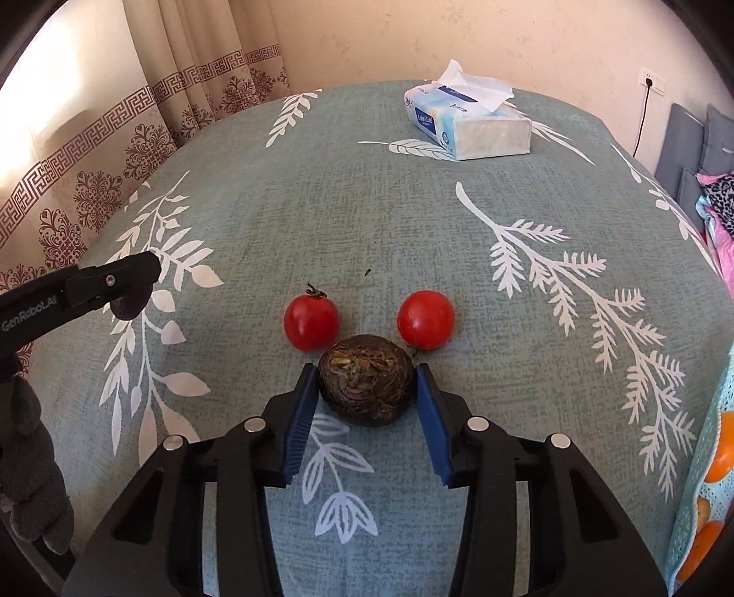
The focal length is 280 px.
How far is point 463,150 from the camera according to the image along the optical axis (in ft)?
0.702

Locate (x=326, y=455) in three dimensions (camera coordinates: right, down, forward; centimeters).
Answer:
(-1.6, 6.8, 11.1)

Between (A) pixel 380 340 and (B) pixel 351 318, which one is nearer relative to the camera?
(A) pixel 380 340

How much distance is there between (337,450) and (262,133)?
0.398m

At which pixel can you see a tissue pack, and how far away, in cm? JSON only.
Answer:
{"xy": [468, 124], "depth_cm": 19.4}

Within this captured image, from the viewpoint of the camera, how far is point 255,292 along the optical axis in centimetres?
17.0

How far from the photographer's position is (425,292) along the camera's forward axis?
128 mm

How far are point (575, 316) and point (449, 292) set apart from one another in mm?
77

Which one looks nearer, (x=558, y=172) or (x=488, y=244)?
(x=488, y=244)

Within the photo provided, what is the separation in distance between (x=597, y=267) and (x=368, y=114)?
0.316 metres

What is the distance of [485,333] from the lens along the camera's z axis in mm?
132

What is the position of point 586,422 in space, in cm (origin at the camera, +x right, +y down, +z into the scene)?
(10.7, 5.8, 9.4)

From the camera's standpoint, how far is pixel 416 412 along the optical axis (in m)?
0.117

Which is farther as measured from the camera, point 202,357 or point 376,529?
point 202,357

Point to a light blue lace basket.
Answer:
[707, 482]

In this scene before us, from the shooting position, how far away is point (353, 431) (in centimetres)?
11.6

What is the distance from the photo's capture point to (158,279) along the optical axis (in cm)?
19.7

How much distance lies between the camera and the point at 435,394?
0.092 m

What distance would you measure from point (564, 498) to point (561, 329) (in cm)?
10.6
